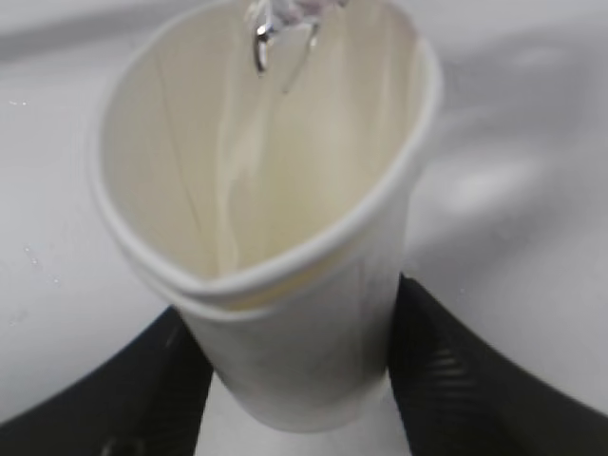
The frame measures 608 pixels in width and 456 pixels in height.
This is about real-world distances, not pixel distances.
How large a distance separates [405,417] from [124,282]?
157mm

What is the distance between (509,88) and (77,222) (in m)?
0.27

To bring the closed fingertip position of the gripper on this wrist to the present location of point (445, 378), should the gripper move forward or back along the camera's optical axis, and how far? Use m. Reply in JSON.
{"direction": "back", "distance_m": 0.041}

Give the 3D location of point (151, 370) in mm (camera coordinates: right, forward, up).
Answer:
(-26, 78, -27)

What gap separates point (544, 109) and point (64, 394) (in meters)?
0.29

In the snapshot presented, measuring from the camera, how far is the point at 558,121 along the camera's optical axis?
27.0 cm

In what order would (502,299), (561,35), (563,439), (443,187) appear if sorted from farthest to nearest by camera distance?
1. (561,35)
2. (443,187)
3. (502,299)
4. (563,439)

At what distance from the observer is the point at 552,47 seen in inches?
12.78

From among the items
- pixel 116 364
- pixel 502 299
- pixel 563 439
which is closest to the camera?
pixel 563 439

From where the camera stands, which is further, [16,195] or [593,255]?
[16,195]

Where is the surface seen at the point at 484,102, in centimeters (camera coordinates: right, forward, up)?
(11.0, 28.9, 6.7)

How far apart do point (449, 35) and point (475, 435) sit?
334mm

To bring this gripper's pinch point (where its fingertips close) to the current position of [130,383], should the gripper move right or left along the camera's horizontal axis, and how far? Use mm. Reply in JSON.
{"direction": "left", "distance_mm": 27}

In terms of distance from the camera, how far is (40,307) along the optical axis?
0.704 ft

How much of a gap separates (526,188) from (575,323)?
0.08 meters

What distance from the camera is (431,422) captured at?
0.287 feet

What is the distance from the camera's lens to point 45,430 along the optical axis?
0.06m

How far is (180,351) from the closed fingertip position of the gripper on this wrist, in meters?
0.04

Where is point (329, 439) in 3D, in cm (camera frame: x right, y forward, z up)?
(0.8, 16.4, -8.0)

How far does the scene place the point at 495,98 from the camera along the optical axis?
29.1cm

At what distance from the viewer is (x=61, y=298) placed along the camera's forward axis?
217 millimetres

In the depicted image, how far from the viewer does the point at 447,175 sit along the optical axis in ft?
0.81

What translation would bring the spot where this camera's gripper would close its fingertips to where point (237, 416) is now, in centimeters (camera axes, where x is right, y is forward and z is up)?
(-2.4, 5.1, -5.0)

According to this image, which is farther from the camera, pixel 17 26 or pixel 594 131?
pixel 17 26

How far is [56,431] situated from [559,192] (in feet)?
0.77

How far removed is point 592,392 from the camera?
16.6cm

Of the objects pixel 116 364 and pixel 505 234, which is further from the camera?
pixel 505 234
